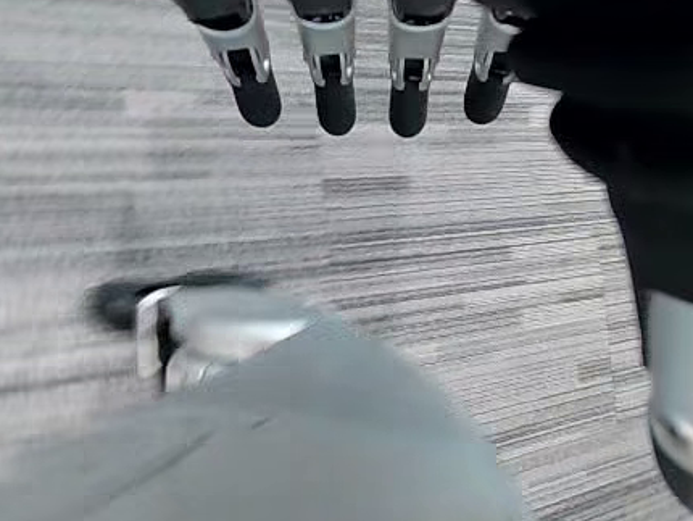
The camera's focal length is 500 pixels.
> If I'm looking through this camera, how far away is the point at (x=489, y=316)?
744 mm
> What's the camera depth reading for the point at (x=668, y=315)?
66 mm
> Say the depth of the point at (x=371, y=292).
690 mm
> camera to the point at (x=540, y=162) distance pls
769 mm
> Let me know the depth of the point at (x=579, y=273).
791 mm
